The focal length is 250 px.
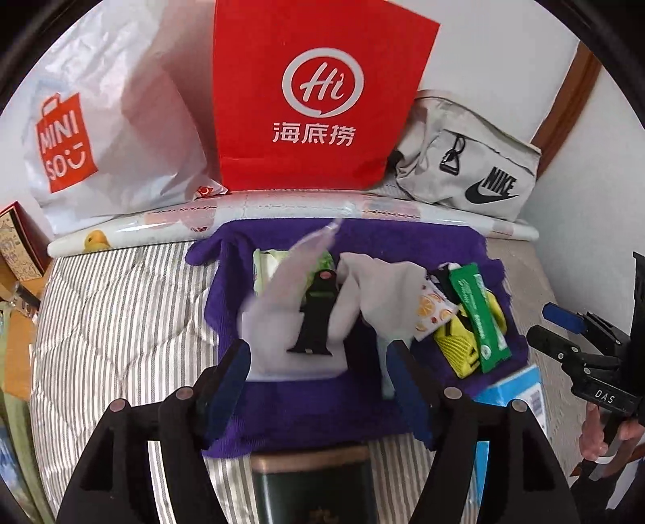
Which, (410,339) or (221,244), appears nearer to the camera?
(410,339)

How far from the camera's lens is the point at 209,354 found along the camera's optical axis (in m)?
0.204

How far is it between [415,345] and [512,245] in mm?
361

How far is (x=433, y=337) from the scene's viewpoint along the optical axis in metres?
0.239

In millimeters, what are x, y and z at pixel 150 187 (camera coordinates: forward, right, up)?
(206, -179, 98)

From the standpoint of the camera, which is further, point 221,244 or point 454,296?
point 454,296

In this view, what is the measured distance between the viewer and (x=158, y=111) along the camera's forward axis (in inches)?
6.25

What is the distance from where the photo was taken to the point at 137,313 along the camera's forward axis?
0.668ft

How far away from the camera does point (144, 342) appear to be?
0.192m

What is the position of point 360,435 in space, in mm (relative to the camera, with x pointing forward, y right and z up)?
(155, 31, -115)

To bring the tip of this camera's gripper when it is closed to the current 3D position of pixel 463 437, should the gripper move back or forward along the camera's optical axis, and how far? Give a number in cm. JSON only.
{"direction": "back", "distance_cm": 7.9}

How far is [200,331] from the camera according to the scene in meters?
0.211

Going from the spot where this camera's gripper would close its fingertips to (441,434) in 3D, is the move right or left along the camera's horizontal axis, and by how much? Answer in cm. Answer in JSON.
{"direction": "right", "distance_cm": 3.9}

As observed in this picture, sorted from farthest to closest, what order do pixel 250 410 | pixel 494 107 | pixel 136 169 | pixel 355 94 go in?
pixel 494 107 > pixel 355 94 > pixel 136 169 > pixel 250 410

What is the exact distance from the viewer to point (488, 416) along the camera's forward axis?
0.062 m

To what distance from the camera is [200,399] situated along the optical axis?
0.069 meters

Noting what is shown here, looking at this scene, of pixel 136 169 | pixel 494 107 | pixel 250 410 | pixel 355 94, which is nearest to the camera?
pixel 250 410

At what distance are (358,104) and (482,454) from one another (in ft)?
1.321

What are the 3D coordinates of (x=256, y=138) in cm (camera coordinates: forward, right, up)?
(24.4, -7.2, 16.2)

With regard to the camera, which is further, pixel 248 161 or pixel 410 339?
pixel 248 161

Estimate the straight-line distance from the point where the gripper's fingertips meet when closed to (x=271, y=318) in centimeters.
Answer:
6.7

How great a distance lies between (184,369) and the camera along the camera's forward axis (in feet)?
0.624

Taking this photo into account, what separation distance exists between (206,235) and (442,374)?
0.287 m

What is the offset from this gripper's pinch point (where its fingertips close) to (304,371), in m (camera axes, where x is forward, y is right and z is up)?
(0.042, -0.010, -0.032)

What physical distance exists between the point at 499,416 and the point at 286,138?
302 millimetres

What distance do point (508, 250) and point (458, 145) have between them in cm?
24.0

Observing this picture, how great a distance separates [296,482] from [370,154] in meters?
0.346
